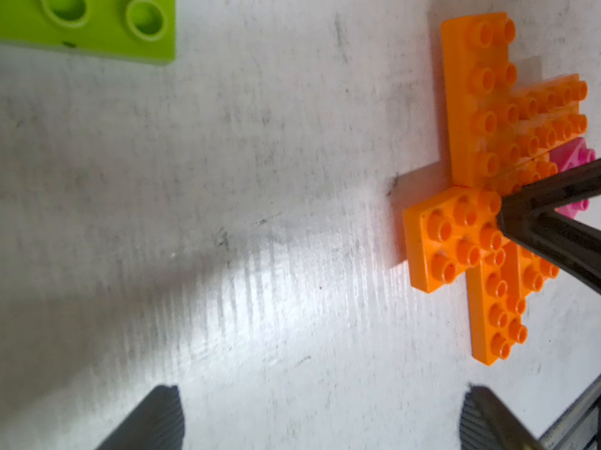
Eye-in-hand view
Do you know how wide the orange brick @ 449,225 is? 3.3cm
Give me the depth of the orange brick @ 449,225. 16.1cm
